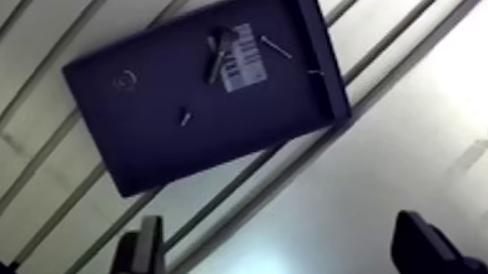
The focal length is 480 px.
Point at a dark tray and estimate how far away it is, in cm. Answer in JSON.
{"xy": [137, 82], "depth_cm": 39.8}
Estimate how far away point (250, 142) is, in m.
0.415
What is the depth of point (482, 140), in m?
0.410
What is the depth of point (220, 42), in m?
0.376
